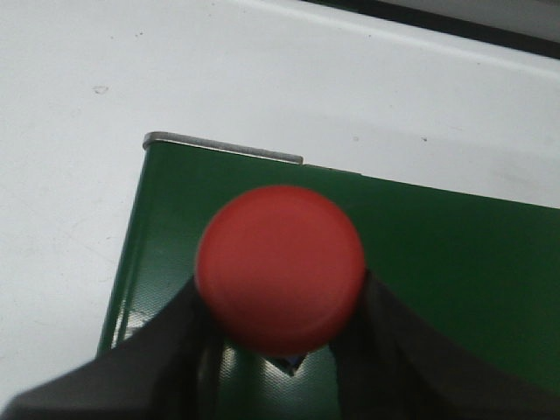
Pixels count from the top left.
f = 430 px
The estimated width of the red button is 3.9 cm.
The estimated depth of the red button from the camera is 9.8 cm.
